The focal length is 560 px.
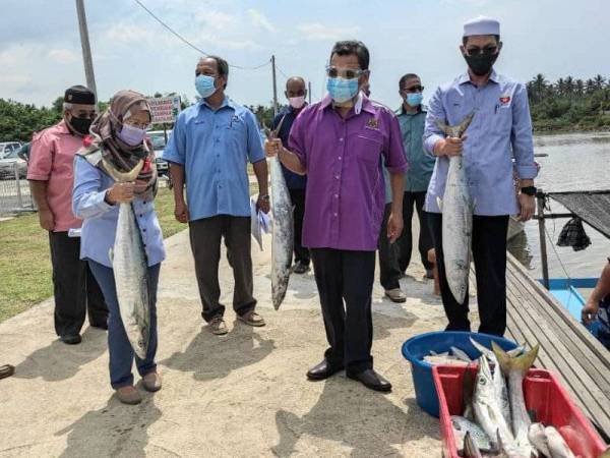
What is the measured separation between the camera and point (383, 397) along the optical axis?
133 inches

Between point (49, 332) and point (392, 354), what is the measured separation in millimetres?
2957

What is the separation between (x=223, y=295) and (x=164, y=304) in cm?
62

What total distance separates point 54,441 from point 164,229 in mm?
7244

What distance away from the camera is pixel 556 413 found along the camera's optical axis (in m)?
2.62

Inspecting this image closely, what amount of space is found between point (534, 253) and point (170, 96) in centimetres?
1197

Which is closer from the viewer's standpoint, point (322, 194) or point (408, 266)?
point (322, 194)

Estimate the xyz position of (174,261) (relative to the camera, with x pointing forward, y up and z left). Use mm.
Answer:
(7270, -417, 1702)

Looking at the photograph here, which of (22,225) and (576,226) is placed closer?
(576,226)

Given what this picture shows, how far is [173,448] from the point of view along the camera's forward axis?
2.95 meters

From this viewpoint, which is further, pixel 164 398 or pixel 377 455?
pixel 164 398

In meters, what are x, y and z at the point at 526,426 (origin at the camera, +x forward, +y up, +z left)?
(2.53, -0.90, -1.00)

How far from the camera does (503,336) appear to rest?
3.95m

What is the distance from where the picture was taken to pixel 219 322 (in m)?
4.66

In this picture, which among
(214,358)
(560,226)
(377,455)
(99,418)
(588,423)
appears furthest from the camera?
(560,226)

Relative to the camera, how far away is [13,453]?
2.98 metres

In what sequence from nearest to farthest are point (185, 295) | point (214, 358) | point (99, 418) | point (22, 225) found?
1. point (99, 418)
2. point (214, 358)
3. point (185, 295)
4. point (22, 225)

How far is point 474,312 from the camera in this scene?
490 cm

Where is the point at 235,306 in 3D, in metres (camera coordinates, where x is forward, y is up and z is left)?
(4.85, -0.68, 0.61)

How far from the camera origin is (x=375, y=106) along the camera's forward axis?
341 cm

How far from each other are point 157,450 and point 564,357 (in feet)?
8.33

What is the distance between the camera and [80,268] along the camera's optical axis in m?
4.52

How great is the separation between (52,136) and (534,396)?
379 centimetres
